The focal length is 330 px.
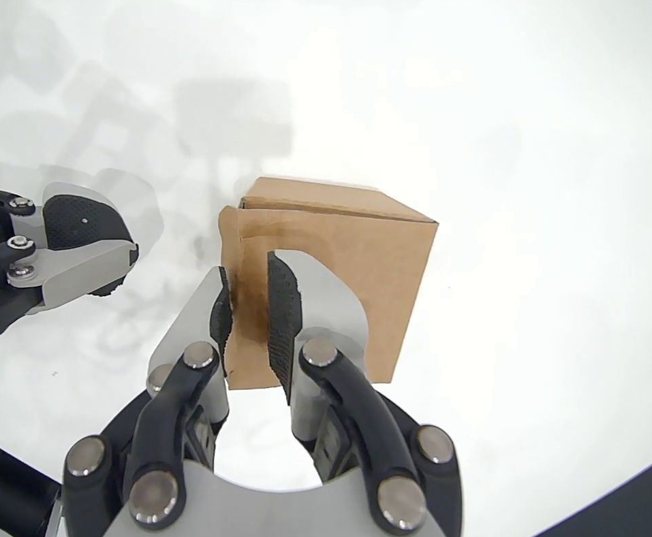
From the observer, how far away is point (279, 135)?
0.190 m

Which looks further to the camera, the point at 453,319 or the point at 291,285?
the point at 453,319

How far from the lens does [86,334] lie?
0.723 ft

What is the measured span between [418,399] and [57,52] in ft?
1.121

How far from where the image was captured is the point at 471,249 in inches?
9.07

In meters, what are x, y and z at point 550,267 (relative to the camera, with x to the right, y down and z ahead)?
(0.157, -0.001, 0.241)

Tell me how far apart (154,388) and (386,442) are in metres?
0.056

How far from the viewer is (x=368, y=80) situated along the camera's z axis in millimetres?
185

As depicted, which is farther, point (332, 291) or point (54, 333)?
point (54, 333)

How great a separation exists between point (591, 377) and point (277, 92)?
0.332 m

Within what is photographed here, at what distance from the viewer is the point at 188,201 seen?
0.196m

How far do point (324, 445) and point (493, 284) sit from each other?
20.0 cm

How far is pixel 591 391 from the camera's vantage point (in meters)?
0.289

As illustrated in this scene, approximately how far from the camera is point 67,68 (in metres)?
0.161

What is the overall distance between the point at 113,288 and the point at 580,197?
293mm

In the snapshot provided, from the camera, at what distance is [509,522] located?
35.3 cm

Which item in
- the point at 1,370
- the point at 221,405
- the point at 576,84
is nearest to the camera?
the point at 221,405

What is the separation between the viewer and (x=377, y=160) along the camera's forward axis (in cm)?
20.2

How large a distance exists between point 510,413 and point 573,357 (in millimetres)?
69

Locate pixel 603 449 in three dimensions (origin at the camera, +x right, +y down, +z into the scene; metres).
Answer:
(0.272, 0.176, 0.320)

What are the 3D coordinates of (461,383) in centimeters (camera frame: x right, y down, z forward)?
(10.9, 9.4, 27.3)

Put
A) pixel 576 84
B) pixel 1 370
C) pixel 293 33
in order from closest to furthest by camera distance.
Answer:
pixel 293 33 → pixel 576 84 → pixel 1 370

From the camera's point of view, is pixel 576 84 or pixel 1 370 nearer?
pixel 576 84
